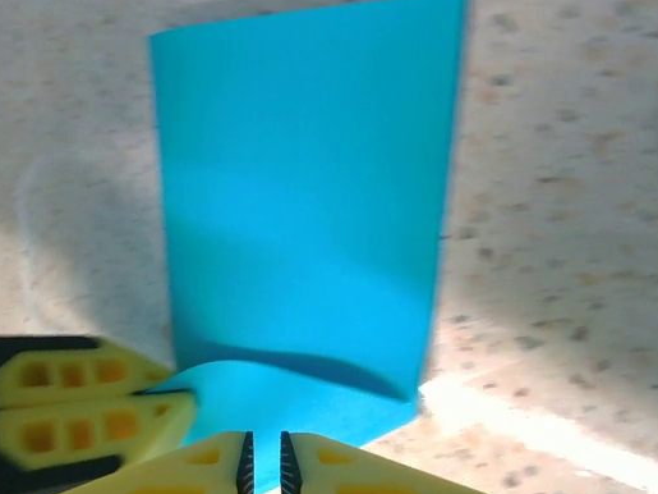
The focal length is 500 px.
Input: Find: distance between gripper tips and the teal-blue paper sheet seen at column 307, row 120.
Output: 83 mm
